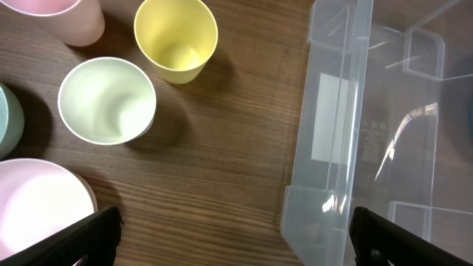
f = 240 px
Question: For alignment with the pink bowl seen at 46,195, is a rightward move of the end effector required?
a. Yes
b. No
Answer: b.

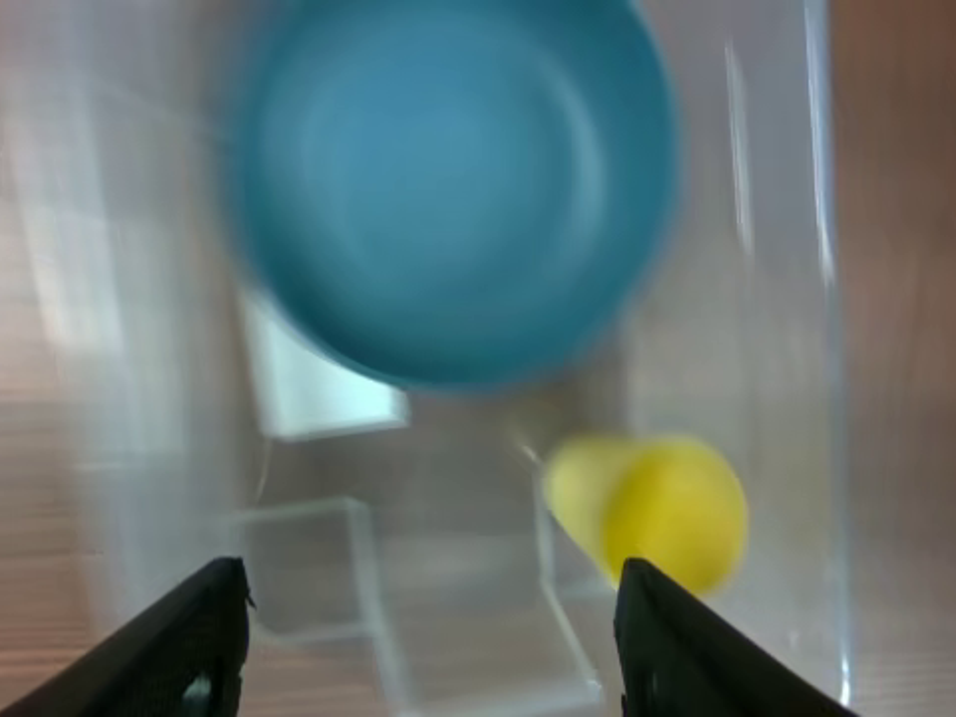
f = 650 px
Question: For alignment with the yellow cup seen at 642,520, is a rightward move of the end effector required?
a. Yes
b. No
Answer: a.

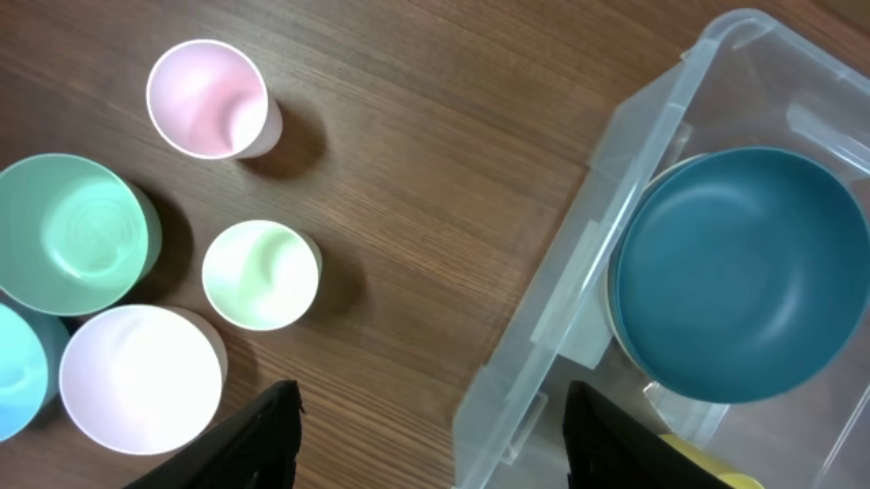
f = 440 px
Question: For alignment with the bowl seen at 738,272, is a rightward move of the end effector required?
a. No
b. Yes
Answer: b.

